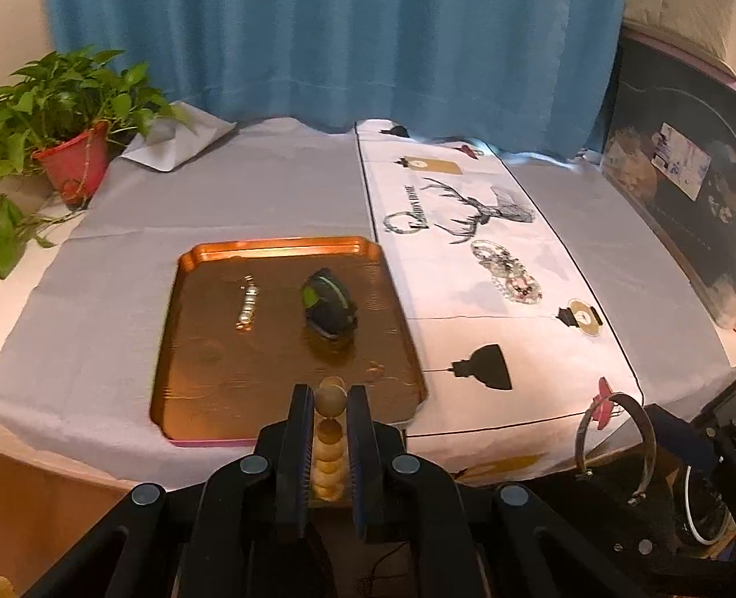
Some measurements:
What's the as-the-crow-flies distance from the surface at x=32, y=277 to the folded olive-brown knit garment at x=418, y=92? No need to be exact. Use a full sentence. There isn't a folded olive-brown knit garment in this view.
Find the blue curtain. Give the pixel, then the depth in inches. x=334, y=27, 21 inches
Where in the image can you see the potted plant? x=68, y=160
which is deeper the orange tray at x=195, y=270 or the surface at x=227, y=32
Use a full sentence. Looking at the orange tray at x=195, y=270 and the surface at x=227, y=32, the one further back is the surface at x=227, y=32.
